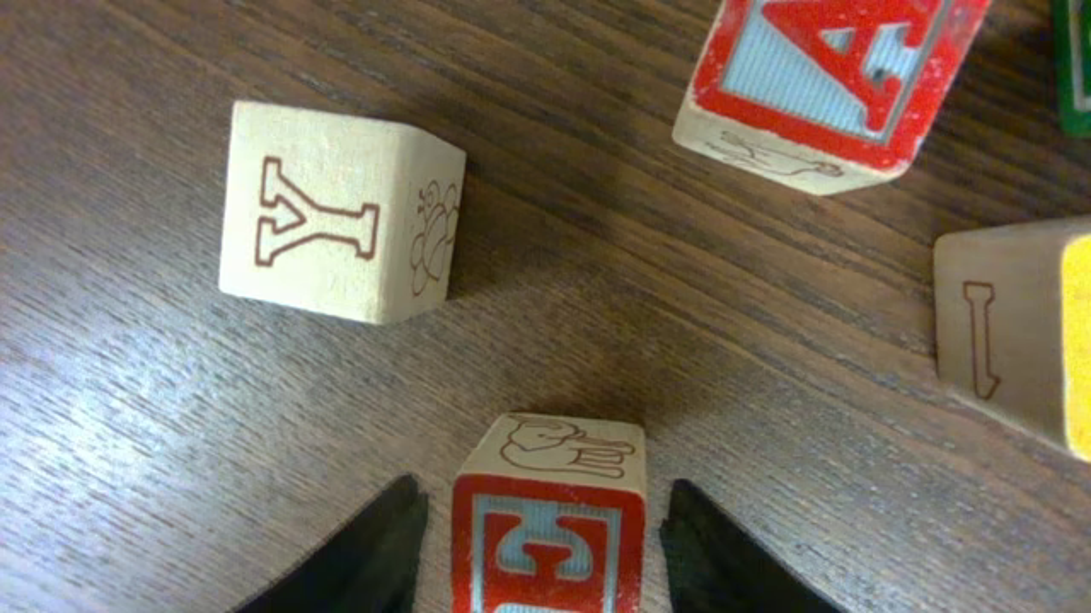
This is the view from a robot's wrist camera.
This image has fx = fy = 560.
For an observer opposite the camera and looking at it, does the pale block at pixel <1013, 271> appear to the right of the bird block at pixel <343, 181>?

no

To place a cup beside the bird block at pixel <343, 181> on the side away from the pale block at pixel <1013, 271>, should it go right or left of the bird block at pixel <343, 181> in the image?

left

